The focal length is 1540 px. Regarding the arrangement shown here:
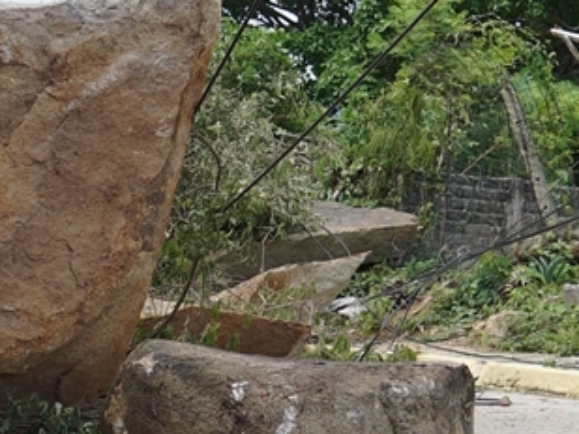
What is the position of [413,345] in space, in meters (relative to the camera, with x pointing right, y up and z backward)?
(1.30, -1.36, -16.65)

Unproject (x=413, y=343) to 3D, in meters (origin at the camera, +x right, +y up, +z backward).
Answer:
(1.33, -1.37, -16.97)

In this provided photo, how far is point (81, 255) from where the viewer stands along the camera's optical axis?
9088mm

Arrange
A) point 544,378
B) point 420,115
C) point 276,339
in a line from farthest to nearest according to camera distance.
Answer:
1. point 420,115
2. point 544,378
3. point 276,339

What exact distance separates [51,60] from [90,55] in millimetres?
236

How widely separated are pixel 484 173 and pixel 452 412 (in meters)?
12.5

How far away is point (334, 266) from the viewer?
54.5 ft

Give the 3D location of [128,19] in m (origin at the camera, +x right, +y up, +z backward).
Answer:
(-0.95, 1.18, -9.08)

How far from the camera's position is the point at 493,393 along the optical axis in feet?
44.4

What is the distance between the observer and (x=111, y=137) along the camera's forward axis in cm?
908

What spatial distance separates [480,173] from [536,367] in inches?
236

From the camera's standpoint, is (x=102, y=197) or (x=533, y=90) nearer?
(x=102, y=197)

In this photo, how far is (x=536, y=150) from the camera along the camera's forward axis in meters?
19.8

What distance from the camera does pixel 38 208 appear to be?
9.01m

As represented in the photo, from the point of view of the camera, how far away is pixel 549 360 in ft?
49.6

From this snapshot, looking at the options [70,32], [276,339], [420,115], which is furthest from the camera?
[420,115]

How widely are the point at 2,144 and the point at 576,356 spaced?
8.56 meters

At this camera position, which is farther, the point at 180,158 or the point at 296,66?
the point at 296,66

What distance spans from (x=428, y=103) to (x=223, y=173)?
27.4 feet

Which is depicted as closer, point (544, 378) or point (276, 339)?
point (276, 339)

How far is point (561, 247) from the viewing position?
1940 centimetres

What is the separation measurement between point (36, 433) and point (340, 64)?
1333 centimetres

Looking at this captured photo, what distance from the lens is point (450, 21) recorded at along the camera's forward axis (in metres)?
20.0
